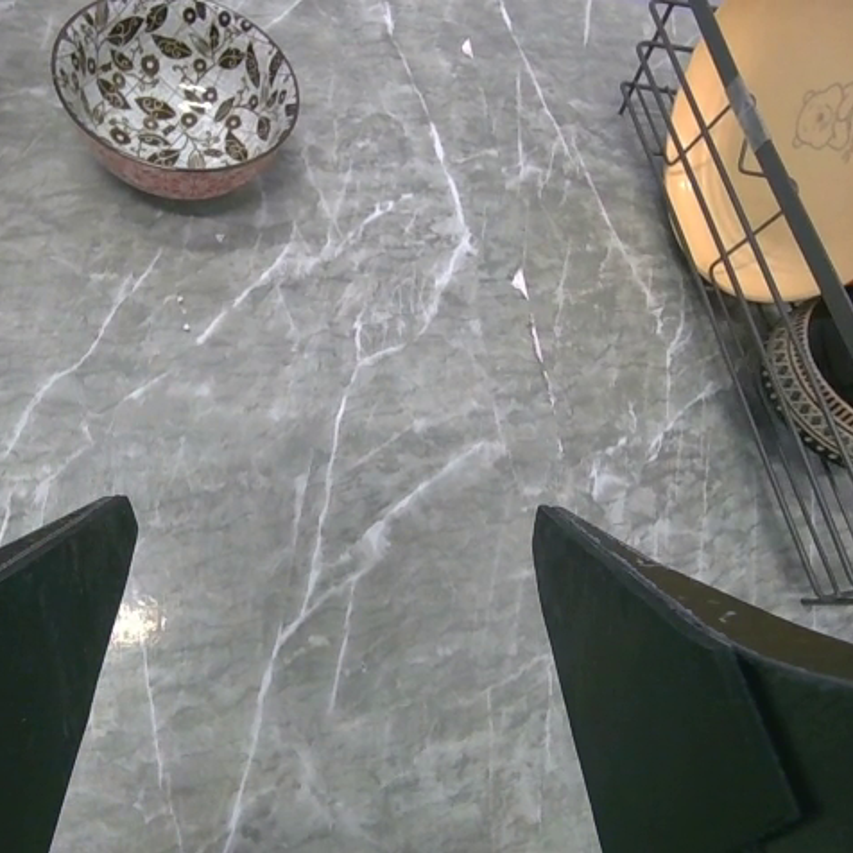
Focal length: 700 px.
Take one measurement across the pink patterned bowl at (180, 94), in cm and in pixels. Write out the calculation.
Actual span ≈ 11.4 cm
Opposite edges: (60, 99), (298, 99)
Apparent span = 298 - 60 = 238 px
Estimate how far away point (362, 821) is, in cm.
28.8
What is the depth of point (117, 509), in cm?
14.3
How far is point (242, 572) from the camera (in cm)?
31.4
